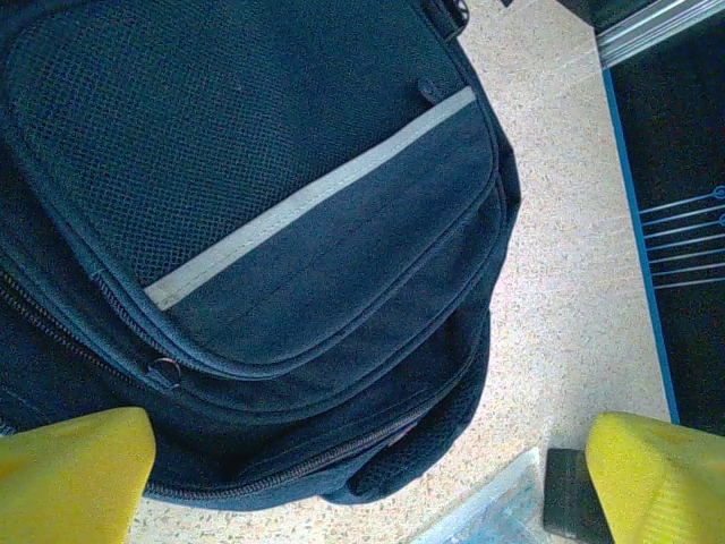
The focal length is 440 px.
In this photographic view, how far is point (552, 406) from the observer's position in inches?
15.72

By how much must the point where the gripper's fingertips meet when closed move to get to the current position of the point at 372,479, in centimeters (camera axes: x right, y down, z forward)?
(0.3, 6.3, 11.3)

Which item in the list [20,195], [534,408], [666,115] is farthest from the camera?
[666,115]

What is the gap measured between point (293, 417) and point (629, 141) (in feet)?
2.23

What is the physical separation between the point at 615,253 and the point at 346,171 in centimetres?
47.7

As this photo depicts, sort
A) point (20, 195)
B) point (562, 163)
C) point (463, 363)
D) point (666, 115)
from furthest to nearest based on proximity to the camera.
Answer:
point (666, 115) → point (562, 163) → point (463, 363) → point (20, 195)

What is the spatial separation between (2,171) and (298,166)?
100 mm

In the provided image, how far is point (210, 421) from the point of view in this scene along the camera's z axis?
0.553 feet

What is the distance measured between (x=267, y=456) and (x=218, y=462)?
1.9 centimetres

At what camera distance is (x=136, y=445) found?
88 millimetres

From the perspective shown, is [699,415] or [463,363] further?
[699,415]

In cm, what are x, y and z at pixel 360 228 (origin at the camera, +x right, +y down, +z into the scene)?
(-0.1, -1.9, 19.8)

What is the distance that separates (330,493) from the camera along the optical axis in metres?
0.20

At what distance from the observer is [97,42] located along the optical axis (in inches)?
5.82

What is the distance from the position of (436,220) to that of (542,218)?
0.27m

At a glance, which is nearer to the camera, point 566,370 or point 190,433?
point 190,433

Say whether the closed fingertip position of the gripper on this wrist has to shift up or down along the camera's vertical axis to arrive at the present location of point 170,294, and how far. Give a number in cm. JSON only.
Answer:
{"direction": "up", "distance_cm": 2.7}

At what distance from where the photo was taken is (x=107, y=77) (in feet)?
0.48

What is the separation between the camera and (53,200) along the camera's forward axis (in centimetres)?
13.2

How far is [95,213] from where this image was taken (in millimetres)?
138

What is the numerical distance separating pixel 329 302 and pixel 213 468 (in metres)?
0.08

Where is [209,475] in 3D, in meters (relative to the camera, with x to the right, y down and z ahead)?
(-0.057, 0.076, 0.162)

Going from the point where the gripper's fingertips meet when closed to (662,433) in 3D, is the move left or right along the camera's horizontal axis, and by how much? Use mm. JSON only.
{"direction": "right", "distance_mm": 52}

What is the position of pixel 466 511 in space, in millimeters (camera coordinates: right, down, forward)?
(73, 170, 309)

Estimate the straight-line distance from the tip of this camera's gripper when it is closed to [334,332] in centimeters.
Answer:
9.1

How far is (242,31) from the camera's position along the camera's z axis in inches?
7.17
